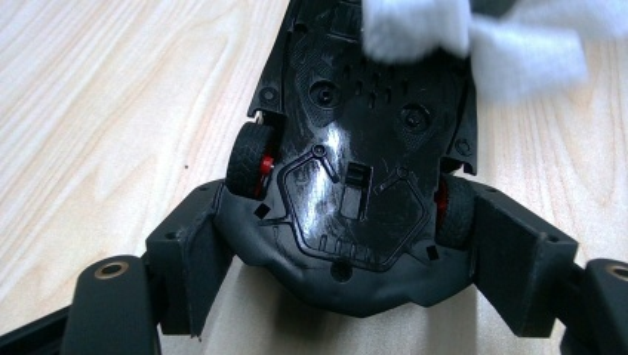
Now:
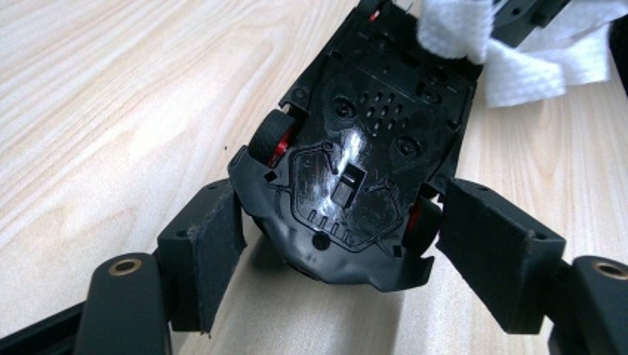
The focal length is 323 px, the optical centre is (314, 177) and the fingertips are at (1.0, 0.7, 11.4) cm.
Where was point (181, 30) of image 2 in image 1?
[133, 49]
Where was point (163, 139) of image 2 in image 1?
[124, 173]
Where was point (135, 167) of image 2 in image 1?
[101, 209]
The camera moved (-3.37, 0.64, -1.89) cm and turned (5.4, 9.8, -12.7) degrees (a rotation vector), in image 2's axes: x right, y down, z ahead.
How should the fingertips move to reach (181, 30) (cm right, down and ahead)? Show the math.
Same point in image 1: (133, 49)
Lens distortion: small
Without the rotation = (133, 49) rotated by (-5.4, -9.8, 12.7) degrees = (95, 26)
Parallax in x = 95 - 181 = -86 px
Pixels from centre = 95 - 314 = -219 px
Depth = (focal length * move right - pixels from centre * move ahead) / parallax = (323 * (-3.37) - (-219) * (-1.89)) / (-86) = (-1088.51 - 413.91) / (-86) = -1502.42 / (-86) = 17.5 cm
Right of the camera = (x - centre x) * depth / focal length = (181 - 314) * 17.5 / 323 = -7.2 cm
Down from the camera = (y - centre y) * depth / focal length = (30 - 177) * 17.5 / 323 = -8.0 cm
Offset = (right, down, depth) - fingertips = (-7.2, -8.0, 17.5) - (1.0, 0.7, 11.4) = (-8.2, -8.7, 6.1) cm
Between the fingers? no
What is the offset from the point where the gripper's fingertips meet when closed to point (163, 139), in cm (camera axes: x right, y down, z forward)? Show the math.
Same point in image 1: (124, 173)
Lens distortion: small
Without the rotation = (124, 173) rotated by (-5.4, -9.8, 12.7) degrees = (45, 151)
Parallax in x = 45 - 163 = -118 px
Pixels from centre = 45 - 314 = -269 px
Depth = (focal length * move right - pixels from centre * move ahead) / parallax = (323 * (-3.37) - (-269) * (-1.89)) / (-118) = (-1088.51 - 508.41) / (-118) = -1596.92 / (-118) = 13.5 cm
Right of the camera = (x - centre x) * depth / focal length = (163 - 314) * 13.5 / 323 = -6.3 cm
Down from the camera = (y - centre y) * depth / focal length = (139 - 177) * 13.5 / 323 = -1.6 cm
Offset = (right, down, depth) - fingertips = (-6.3, -1.6, 13.5) - (1.0, 0.7, 11.4) = (-7.3, -2.3, 2.1) cm
Between the fingers? no
